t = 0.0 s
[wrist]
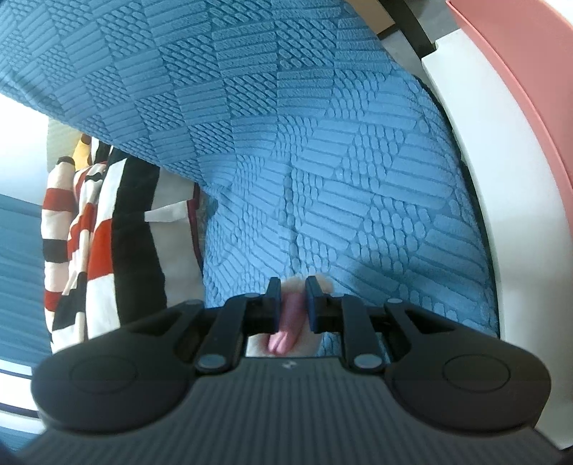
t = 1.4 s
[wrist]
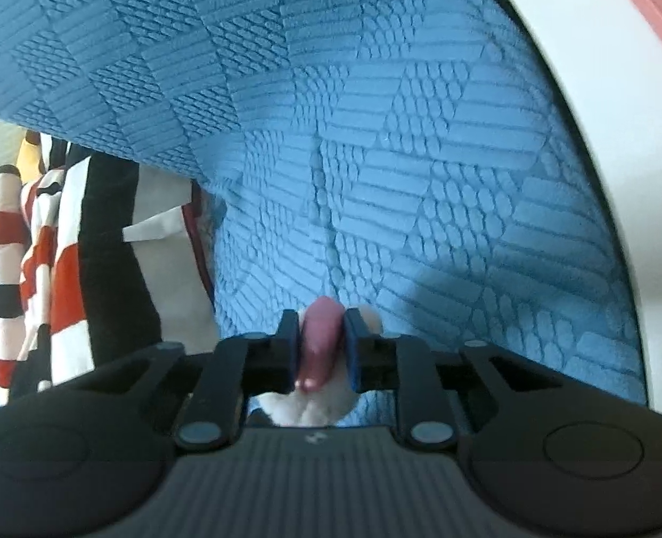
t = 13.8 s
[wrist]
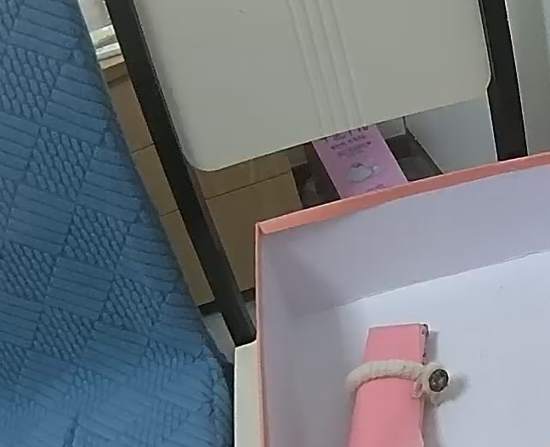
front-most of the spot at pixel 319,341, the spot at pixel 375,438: spot at pixel 375,438
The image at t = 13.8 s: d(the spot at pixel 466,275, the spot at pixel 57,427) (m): 0.472
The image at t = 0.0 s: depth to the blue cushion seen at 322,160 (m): 0.276
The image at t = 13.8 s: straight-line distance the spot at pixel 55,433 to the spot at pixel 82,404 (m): 0.045
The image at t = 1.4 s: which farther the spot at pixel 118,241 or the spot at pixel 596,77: spot at pixel 118,241
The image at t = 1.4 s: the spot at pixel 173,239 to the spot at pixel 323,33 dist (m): 0.269
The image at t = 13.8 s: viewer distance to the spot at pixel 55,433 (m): 0.637
